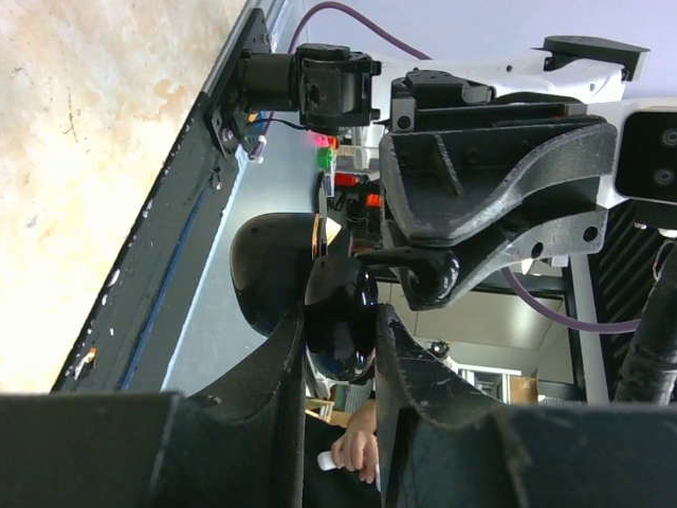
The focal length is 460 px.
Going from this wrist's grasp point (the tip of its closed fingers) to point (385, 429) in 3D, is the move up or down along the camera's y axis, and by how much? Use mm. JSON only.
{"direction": "down", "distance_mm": 22}

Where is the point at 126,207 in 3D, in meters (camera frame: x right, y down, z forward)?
(-0.157, -0.034, 0.340)

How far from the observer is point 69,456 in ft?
0.10

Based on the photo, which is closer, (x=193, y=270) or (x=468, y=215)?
(x=468, y=215)

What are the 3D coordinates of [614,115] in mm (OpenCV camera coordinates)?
(130, -65, 213)

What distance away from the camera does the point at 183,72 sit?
1.315 ft

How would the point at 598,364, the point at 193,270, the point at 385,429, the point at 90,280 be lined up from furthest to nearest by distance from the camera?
the point at 598,364
the point at 193,270
the point at 90,280
the point at 385,429

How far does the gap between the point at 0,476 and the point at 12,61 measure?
10.65 inches

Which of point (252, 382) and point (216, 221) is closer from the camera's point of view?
point (252, 382)

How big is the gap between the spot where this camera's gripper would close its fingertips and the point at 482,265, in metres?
0.05

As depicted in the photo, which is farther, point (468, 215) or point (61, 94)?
point (61, 94)

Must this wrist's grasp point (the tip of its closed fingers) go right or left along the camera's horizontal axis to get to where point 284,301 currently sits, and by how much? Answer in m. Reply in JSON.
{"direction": "left", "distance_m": 0.019}

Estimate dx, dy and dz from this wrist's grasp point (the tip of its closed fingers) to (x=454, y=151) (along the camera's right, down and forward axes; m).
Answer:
(0.048, -0.063, 0.045)

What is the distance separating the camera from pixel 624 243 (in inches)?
150.64

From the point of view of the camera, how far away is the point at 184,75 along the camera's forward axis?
15.91 inches

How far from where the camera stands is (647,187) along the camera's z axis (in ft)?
0.71

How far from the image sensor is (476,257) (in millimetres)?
159

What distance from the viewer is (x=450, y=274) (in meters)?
0.14

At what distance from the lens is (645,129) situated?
0.21 metres

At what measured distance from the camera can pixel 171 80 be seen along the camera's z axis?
0.38m

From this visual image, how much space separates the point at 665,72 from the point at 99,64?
0.86 metres

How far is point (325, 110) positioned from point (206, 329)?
0.26m

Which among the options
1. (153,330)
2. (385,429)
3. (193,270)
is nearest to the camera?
(385,429)

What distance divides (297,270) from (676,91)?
0.92m

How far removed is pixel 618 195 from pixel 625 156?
0.02 meters

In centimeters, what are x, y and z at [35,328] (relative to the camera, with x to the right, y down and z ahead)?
(-17.5, 4.3, 26.3)

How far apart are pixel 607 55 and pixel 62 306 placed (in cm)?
50.6
